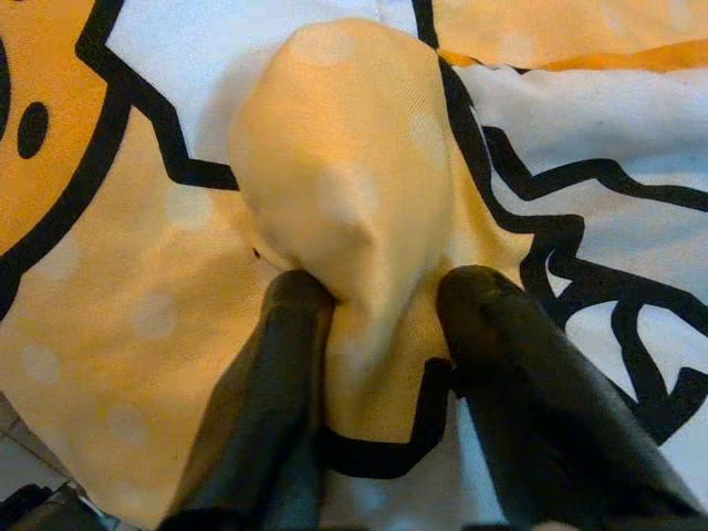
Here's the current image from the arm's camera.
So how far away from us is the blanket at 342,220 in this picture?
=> 0.075 m
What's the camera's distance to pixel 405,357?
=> 0.089 m
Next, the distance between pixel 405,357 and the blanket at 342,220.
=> 0.032 m
